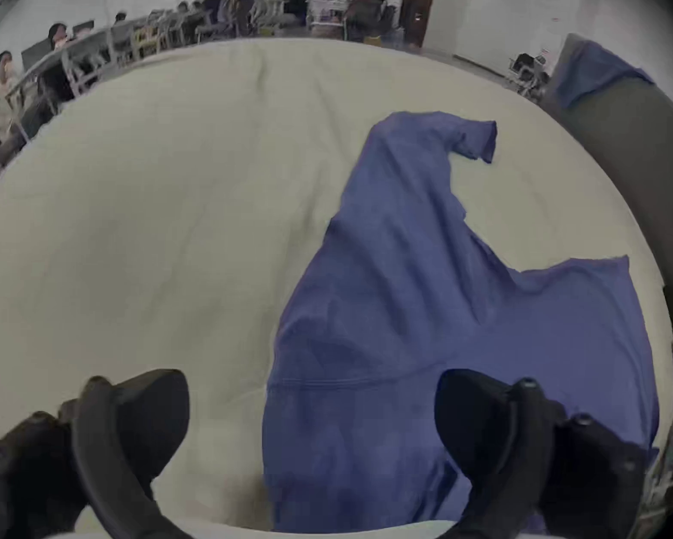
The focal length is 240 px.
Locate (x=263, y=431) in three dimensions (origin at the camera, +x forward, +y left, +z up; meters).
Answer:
(0.101, 0.033, -0.081)

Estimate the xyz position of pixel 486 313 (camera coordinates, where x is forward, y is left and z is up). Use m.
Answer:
(0.154, -0.107, -0.032)

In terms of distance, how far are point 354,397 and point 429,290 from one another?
81 mm

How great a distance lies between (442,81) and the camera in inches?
17.83

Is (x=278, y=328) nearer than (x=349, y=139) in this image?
Yes

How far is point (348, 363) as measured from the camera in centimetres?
12.5

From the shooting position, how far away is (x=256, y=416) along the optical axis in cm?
10.5

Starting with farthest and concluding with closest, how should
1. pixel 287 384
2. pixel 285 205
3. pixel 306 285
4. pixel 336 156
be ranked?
1. pixel 336 156
2. pixel 285 205
3. pixel 306 285
4. pixel 287 384

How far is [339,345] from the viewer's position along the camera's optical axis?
0.126 metres

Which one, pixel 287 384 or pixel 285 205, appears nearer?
pixel 287 384

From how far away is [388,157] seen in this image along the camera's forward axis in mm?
214

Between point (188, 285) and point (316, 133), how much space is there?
0.194 metres

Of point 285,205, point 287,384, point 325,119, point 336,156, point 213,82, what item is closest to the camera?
point 287,384

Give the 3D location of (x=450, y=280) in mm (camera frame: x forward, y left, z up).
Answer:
(161, -80, -8)

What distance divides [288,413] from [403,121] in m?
0.294

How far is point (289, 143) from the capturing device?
21.4 centimetres

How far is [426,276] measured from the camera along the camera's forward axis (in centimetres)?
15.8

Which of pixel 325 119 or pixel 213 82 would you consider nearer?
pixel 325 119

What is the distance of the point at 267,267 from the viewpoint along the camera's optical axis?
0.145m

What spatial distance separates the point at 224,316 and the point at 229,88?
362mm

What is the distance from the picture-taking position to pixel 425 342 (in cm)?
13.9

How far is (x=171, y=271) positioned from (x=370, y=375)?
0.447 ft

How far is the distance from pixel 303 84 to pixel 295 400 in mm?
406
